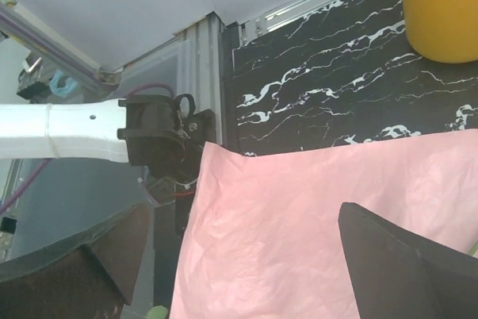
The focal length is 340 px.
Q1. If this photo were printed and then turned round through a full circle, which side would the yellow vase be on, left or right?
A1. Right.

Q2. Which side of the frame should the arm head for if it wants to avoid the yellow vase: left or right?
A2. Left.

